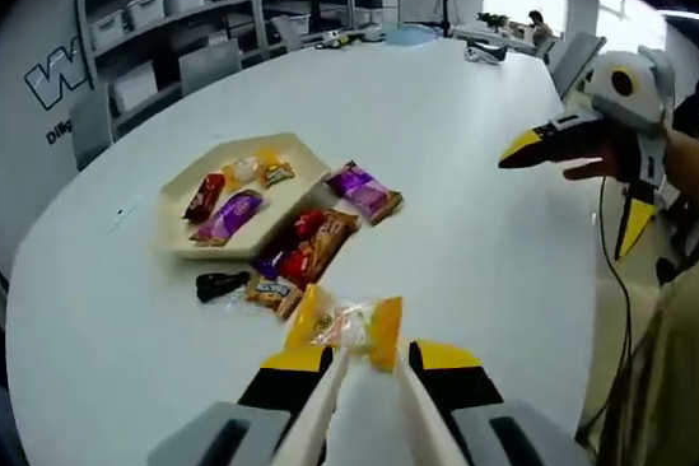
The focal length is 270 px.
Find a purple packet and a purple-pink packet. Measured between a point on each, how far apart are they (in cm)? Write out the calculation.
Purple packet: at (241, 206), depth ≈ 24.8 cm
Purple-pink packet: at (352, 183), depth ≈ 27.0 cm
Offset across the image ≈ 11.3 cm
Depth offset = 27.0 − 24.8 = 2.2 cm
Straight-line distance = √(offset across the image² + depth offset²) = √(11.3² + 2.2²) = 11.5 cm
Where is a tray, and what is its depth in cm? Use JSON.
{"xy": [287, 194], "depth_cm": 28.3}
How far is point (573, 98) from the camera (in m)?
0.587
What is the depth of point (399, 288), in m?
0.203
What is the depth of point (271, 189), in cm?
29.1
